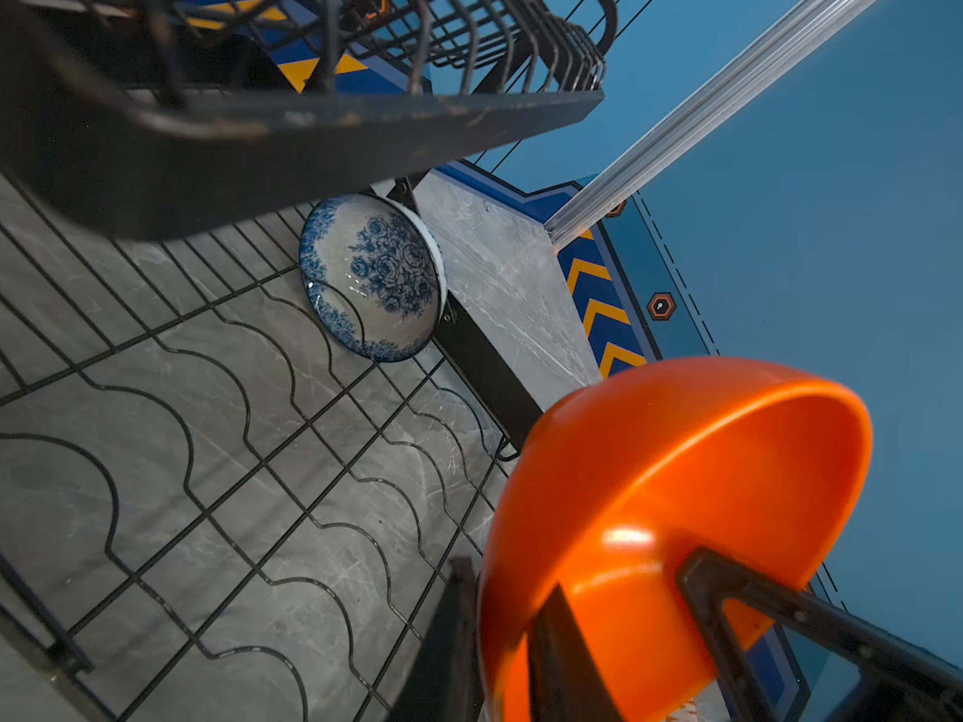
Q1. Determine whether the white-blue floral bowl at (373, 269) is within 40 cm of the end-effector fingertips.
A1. Yes

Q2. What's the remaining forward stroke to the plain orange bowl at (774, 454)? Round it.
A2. 4 cm

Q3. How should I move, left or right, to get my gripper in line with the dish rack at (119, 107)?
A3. Left

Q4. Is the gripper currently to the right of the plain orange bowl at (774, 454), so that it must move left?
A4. No

